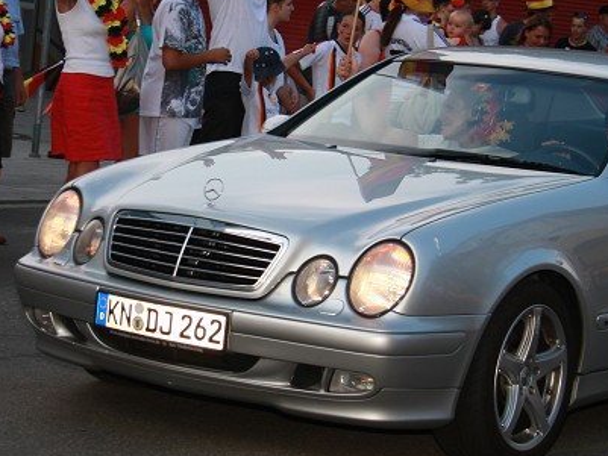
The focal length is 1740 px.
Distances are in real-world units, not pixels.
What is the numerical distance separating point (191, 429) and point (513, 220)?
1.41m

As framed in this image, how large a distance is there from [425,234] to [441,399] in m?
0.56

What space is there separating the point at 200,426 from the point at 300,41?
56.7 ft

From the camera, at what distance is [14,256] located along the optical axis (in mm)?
10767

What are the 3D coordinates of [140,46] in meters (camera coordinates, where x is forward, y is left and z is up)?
(11.49, 1.08, 1.20)

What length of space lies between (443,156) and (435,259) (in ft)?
3.86

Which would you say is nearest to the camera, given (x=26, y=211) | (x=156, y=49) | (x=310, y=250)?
(x=310, y=250)

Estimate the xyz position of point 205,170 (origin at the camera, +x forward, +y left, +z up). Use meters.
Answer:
(6.48, 0.37, 0.21)

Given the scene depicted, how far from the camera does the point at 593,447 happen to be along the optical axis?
22.2 ft

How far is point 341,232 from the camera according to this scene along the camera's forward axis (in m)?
5.78

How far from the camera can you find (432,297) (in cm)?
571

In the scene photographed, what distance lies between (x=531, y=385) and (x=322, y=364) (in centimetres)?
90

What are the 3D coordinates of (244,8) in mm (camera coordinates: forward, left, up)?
(10759, 367, 1364)

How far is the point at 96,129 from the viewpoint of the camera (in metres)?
10.2

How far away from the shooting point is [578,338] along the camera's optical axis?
251 inches

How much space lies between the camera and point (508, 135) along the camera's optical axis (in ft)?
22.8

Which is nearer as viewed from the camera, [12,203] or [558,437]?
[558,437]

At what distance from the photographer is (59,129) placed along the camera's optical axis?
10.2 m

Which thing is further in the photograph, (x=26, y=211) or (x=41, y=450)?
(x=26, y=211)

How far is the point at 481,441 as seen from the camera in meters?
6.00

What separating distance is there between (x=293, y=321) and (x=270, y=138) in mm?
1698

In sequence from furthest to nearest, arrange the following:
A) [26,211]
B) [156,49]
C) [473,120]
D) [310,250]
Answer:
[26,211]
[156,49]
[473,120]
[310,250]
